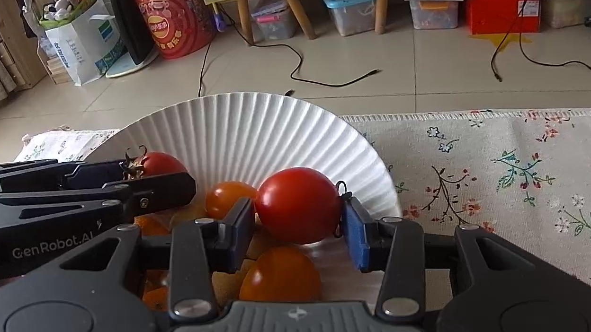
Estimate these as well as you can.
- Estimate, in the real 3D scene, the distance from the bench near (x=535, y=180) to the smooth red tomato near (x=299, y=204). Measure in centimeters. Roughly is fine.
- 15 cm.
- Judging by the image, how wide do you think the smooth red tomato near (x=299, y=204) is (centimeters)? Roughly is fine.
- 3 cm.
- Is the smooth red tomato near (x=299, y=204) nearer to the camera than the bench near (x=535, y=180), or the other way round?
- The smooth red tomato.
